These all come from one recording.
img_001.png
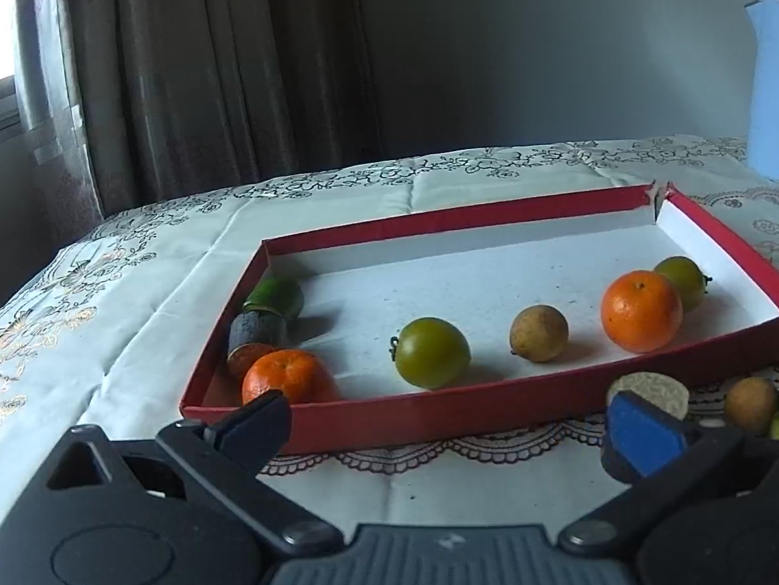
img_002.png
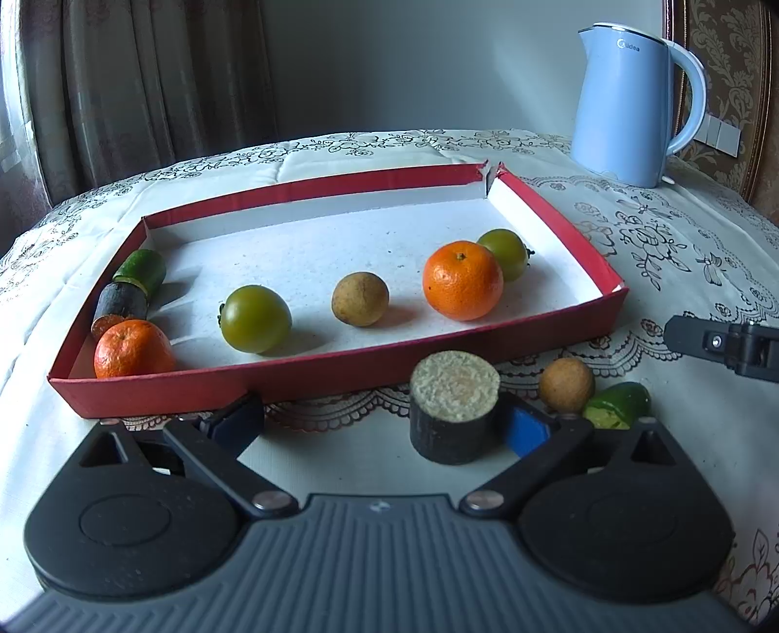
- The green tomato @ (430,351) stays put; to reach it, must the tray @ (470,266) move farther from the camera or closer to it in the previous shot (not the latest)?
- closer
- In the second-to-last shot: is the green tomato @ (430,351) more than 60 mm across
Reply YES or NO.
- NO
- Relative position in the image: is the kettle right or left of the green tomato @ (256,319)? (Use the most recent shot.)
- right
